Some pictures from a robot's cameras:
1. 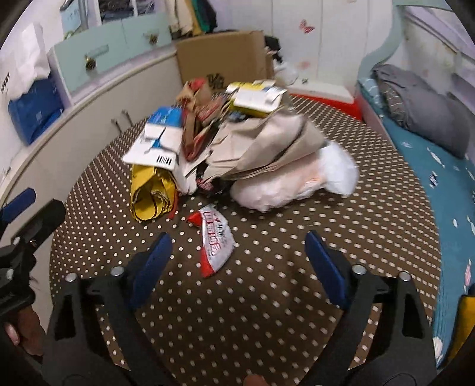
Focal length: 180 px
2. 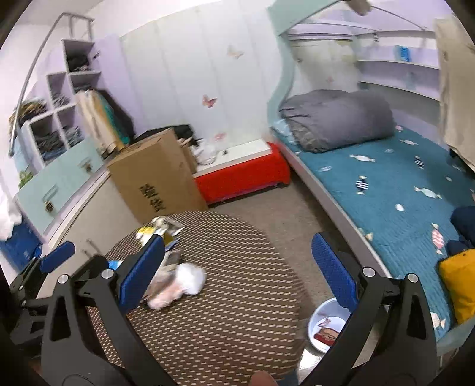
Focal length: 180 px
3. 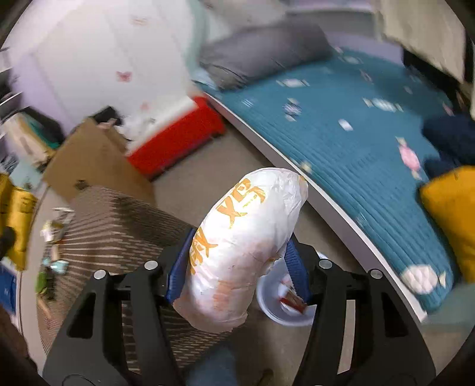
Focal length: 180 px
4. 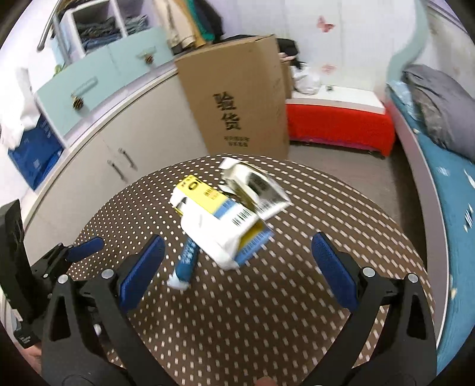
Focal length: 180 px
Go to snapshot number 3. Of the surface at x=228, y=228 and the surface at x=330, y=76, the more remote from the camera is the surface at x=330, y=76.
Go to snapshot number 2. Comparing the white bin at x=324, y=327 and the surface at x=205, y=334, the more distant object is the white bin at x=324, y=327.
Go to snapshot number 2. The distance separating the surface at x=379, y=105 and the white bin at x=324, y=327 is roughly 58.6 inches.
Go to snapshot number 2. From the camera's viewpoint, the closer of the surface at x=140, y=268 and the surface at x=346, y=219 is the surface at x=140, y=268.
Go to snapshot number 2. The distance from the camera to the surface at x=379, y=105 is 39.0 inches.
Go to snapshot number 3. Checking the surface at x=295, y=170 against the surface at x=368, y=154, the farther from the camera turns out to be the surface at x=295, y=170.
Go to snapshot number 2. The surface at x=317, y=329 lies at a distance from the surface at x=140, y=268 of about 36.3 inches.
